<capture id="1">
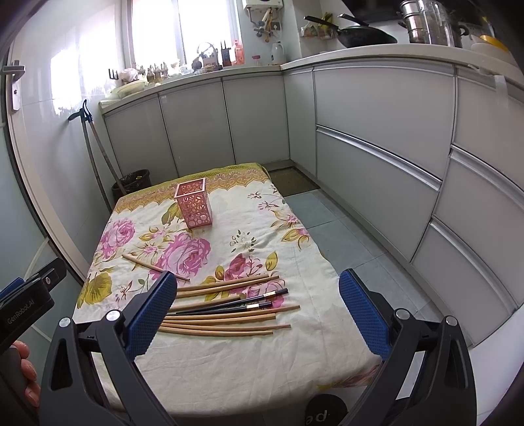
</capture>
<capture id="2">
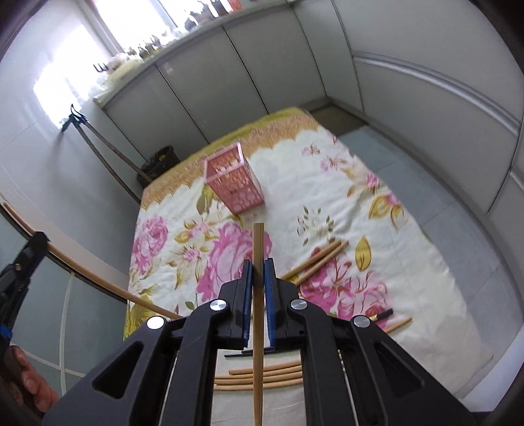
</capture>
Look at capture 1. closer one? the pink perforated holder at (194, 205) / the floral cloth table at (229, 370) The floral cloth table, by the look of it.
